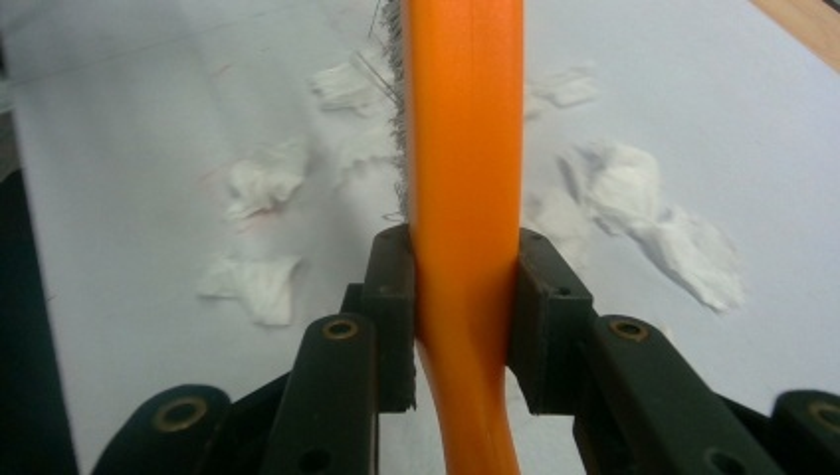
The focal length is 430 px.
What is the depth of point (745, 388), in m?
0.20
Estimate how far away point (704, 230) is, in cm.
23.5
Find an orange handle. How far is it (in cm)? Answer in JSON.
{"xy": [462, 34], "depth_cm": 7.9}
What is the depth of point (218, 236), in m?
0.22
